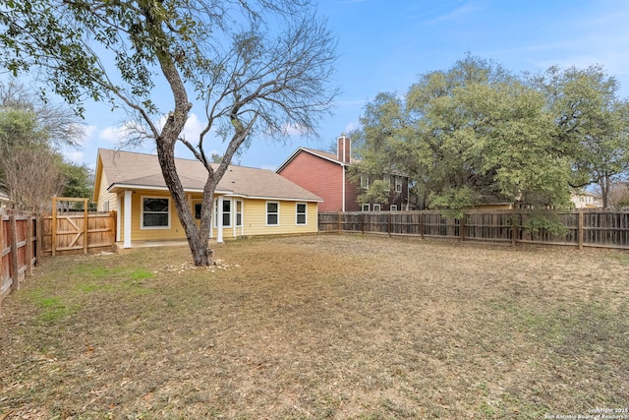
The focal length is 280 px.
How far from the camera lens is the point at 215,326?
3.82 metres

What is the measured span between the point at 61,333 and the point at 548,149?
15.5 m

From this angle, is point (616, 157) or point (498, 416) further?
point (616, 157)

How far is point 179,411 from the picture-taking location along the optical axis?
220 centimetres

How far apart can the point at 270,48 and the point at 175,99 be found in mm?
3172

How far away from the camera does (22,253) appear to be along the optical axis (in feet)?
20.8

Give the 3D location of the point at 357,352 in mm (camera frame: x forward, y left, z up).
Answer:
(3119, -469, -1563)

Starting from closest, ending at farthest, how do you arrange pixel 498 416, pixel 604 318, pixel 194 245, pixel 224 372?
pixel 498 416, pixel 224 372, pixel 604 318, pixel 194 245

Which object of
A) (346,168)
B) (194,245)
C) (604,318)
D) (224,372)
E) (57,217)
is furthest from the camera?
(346,168)

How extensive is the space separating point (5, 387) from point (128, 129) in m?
6.62

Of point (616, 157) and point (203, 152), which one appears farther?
point (616, 157)

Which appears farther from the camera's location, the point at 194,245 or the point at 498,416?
the point at 194,245

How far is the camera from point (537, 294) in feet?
17.4

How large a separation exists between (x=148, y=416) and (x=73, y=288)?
4998 mm

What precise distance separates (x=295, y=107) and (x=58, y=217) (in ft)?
29.7

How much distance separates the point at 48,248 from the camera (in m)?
9.77

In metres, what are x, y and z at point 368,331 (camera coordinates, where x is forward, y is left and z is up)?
(3.66, -0.69, -1.57)

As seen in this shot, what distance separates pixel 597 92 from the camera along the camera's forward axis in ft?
35.0

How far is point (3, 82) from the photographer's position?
5340 millimetres

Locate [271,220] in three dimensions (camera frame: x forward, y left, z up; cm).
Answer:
(1672, 251, -64)

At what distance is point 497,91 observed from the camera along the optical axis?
1184 cm

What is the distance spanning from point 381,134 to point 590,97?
979 cm

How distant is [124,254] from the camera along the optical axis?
10.1 meters
